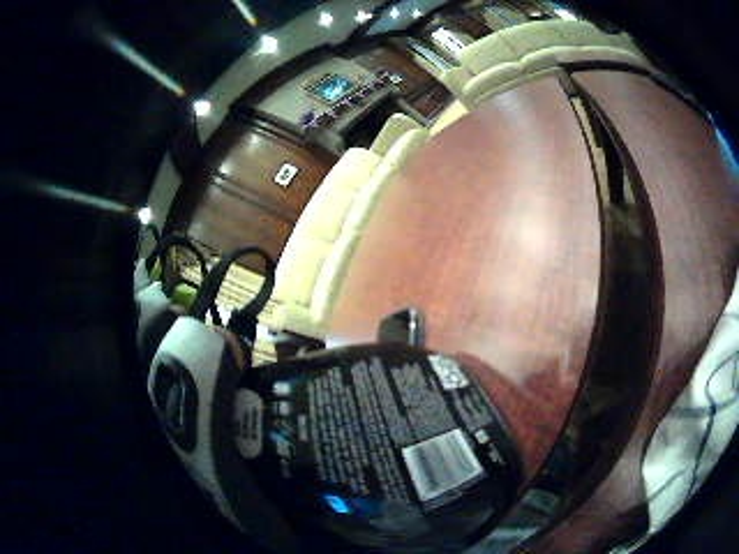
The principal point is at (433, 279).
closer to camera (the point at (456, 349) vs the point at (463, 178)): the point at (456, 349)
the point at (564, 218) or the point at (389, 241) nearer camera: the point at (564, 218)
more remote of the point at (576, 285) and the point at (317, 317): the point at (317, 317)
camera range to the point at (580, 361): 0.074 m
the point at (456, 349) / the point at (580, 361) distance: 0.093 m
